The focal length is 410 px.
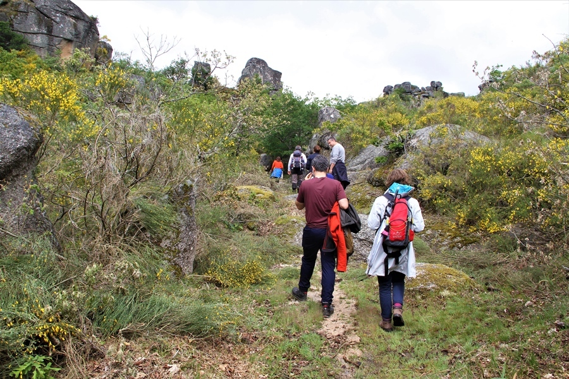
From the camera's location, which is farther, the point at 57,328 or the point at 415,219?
the point at 415,219

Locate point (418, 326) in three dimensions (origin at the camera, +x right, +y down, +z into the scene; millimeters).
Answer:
(1515, 1544, 4582)

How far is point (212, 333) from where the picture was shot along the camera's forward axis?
403 centimetres

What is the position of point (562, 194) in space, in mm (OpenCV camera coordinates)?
(3572, 69, 5223)

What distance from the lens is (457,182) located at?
8547 mm

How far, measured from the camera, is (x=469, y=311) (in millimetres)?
4742

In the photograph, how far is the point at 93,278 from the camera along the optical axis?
11.7 ft

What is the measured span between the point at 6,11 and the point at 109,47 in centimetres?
881

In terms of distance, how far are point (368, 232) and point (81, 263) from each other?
229 inches

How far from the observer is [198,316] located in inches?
157

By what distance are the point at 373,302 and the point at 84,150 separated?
4138 mm

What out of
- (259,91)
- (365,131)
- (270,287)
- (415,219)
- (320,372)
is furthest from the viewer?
(365,131)

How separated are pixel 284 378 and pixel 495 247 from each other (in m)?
5.02

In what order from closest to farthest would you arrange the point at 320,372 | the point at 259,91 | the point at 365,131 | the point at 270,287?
the point at 320,372 → the point at 270,287 → the point at 259,91 → the point at 365,131

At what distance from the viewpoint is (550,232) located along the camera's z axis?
247 inches

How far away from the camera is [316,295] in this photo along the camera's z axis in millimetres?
5789

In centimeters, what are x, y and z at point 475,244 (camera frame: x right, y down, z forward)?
(356, 103, 757)

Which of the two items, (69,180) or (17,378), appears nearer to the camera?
(17,378)

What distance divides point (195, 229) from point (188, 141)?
5.90ft

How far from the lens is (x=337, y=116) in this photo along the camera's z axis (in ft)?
85.8

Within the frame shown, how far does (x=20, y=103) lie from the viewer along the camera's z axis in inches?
214

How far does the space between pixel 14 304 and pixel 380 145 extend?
13.5 meters

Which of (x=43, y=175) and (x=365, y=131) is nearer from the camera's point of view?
(x=43, y=175)
